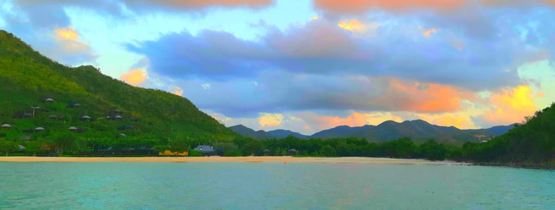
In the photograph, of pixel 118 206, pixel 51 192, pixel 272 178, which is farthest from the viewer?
pixel 272 178

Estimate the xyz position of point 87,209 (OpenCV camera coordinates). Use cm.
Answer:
(-1662, 911, 3756)

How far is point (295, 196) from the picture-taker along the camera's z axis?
1882 inches

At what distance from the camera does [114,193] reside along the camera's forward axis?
49.2 meters

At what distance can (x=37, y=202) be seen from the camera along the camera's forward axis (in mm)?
40344

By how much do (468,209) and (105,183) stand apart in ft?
154

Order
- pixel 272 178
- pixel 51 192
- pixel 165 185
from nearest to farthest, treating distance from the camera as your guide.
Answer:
1. pixel 51 192
2. pixel 165 185
3. pixel 272 178

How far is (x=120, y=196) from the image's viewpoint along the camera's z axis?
152ft

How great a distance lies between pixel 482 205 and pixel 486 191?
16501mm

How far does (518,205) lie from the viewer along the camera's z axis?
4450 centimetres

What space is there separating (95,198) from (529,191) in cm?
5535

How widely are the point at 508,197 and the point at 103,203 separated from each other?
45640 mm

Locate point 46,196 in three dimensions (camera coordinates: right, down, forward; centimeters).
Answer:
(-2428, 957, 4509)

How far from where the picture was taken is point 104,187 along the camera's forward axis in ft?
182

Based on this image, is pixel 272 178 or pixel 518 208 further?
pixel 272 178

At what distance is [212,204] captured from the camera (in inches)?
1606

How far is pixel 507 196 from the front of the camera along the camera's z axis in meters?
52.4

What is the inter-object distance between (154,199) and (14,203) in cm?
1247

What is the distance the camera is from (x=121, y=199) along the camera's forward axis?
4412 cm

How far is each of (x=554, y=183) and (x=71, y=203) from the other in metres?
72.9

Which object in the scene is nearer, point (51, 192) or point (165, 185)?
point (51, 192)

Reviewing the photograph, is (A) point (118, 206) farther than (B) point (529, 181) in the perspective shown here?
No

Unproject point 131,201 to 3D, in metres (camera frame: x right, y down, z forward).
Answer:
(-14.55, 9.59, 42.91)
